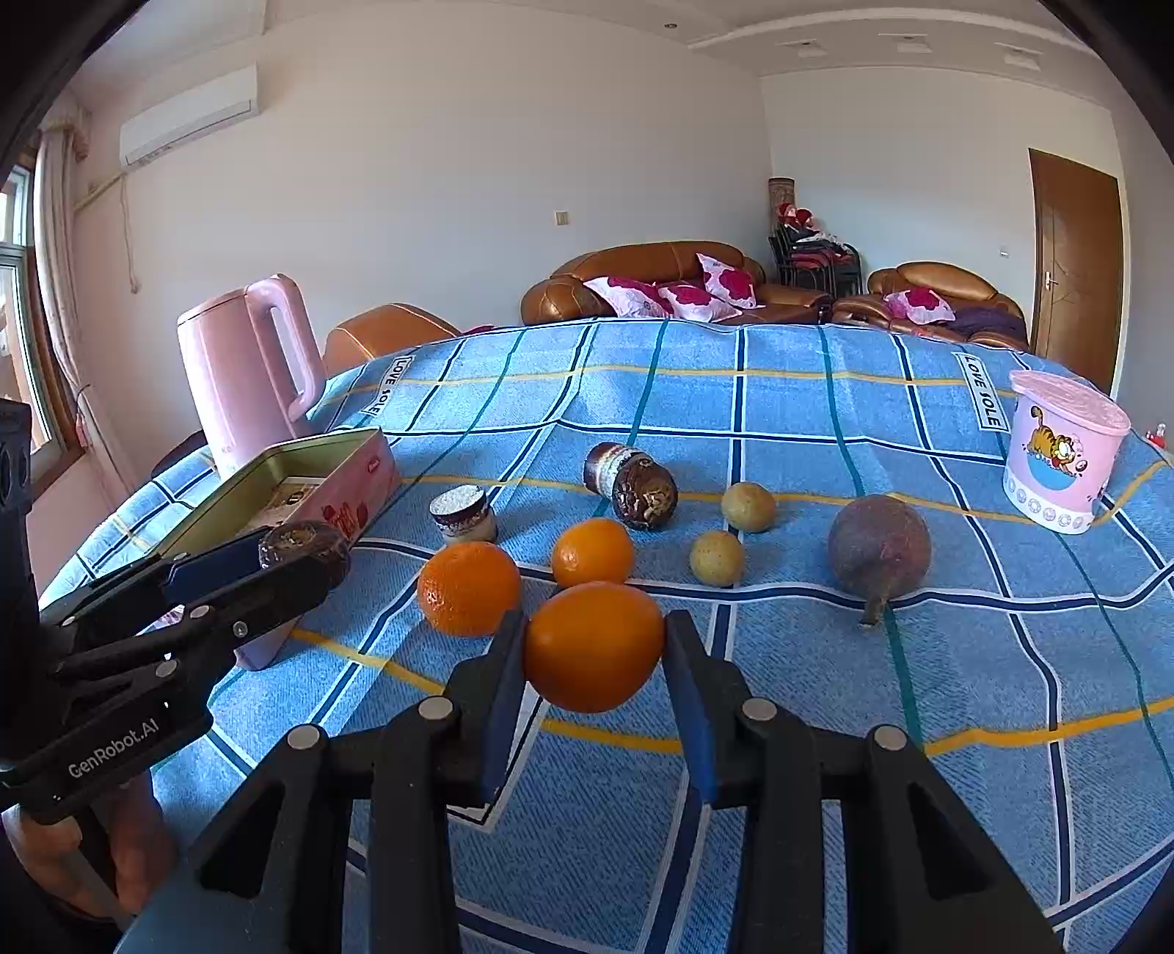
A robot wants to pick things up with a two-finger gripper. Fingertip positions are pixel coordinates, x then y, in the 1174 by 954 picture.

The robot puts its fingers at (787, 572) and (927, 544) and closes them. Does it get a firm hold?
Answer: Yes

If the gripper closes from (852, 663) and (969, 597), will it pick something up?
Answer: No

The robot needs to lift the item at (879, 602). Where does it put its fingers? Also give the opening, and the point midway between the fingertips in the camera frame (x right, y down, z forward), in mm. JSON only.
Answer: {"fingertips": [[803, 546], [941, 596]], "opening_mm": 72, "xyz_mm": [125, 29, 172]}

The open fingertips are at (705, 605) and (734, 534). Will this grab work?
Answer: Yes

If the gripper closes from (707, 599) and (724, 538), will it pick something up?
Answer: Yes

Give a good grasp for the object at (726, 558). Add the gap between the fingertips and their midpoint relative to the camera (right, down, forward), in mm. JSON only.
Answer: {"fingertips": [[648, 554], [789, 579]], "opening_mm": 68, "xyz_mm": [57, 28, 199]}

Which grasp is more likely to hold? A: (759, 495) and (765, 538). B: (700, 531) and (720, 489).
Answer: A

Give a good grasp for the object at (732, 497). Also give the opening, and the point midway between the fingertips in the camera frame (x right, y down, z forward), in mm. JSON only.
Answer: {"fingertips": [[710, 509], [786, 519]], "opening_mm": 41, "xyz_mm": [82, 5, 228]}

